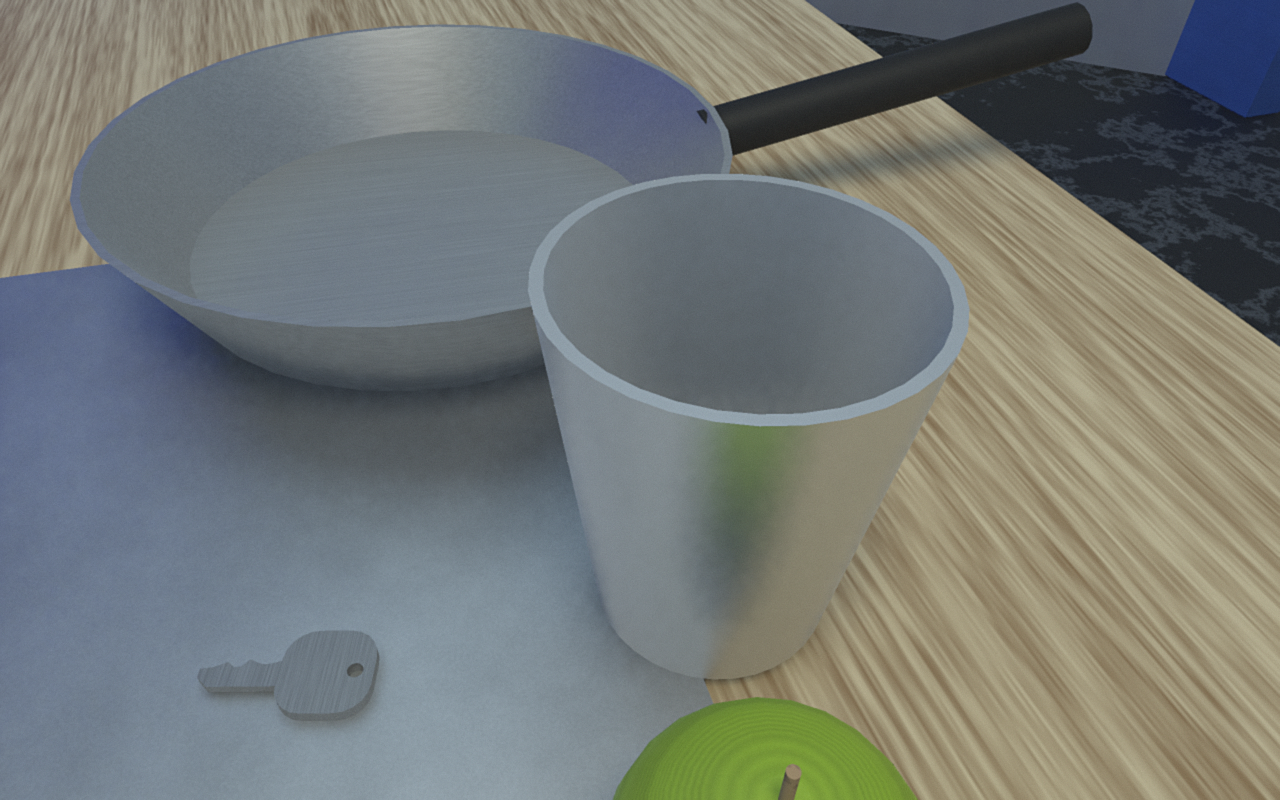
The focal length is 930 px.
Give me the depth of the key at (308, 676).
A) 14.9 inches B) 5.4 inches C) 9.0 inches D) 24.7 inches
C
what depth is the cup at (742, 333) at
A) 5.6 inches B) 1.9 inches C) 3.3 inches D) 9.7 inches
D
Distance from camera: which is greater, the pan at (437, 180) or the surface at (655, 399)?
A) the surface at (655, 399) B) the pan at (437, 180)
B
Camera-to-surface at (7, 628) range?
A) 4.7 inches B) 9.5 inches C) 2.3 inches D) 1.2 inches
B
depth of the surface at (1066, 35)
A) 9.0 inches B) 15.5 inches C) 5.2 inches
B
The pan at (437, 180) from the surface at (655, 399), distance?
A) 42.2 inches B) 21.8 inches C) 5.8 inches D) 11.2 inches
D
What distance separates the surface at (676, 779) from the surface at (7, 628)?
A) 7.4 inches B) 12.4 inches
A
